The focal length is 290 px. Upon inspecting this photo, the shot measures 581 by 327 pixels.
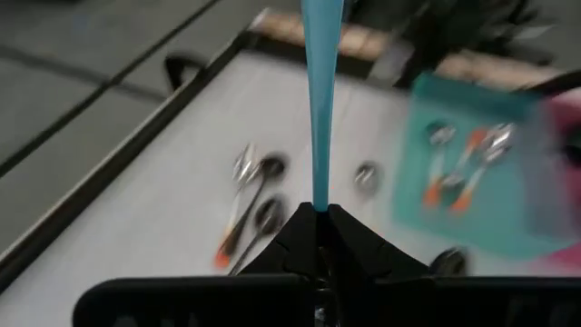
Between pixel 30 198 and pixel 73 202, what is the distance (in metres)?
1.391

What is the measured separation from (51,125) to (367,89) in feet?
6.190

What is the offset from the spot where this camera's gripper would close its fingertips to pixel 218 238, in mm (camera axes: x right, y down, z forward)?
(-102, 69, 251)

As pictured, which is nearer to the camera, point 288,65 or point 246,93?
point 246,93

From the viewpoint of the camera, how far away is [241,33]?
640 mm

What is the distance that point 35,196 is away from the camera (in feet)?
4.530

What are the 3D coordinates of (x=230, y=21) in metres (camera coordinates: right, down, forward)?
(-0.524, -1.197, 2.416)

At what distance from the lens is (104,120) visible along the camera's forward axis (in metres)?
1.689

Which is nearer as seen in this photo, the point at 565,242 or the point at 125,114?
the point at 565,242

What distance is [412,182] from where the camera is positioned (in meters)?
0.412

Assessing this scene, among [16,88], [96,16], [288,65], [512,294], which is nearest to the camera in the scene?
[512,294]

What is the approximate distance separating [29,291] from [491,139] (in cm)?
62.3

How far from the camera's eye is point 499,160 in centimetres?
43.3

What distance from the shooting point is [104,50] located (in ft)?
6.985

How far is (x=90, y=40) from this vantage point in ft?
7.261

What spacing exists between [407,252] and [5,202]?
1.795 metres

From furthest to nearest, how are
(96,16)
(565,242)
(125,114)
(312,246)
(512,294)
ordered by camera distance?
(96,16)
(125,114)
(565,242)
(312,246)
(512,294)

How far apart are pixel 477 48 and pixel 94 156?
1.712 metres

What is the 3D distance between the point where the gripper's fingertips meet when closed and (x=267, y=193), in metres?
0.295

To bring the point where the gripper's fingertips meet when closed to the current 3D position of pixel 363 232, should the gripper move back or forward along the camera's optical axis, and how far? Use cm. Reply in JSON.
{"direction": "back", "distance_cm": 3.0}

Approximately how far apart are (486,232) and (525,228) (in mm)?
52

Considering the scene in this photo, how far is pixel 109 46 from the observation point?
2163mm

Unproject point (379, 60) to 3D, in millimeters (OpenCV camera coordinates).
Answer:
(167, -207, 574)

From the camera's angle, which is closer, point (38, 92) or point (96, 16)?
point (38, 92)

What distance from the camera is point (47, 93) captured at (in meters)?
1.838

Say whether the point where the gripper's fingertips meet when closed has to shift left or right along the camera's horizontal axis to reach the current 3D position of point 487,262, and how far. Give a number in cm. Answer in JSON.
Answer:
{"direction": "right", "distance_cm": 21.9}

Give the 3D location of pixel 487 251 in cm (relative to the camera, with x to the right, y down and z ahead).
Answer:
(23.5, 10.3, 35.2)
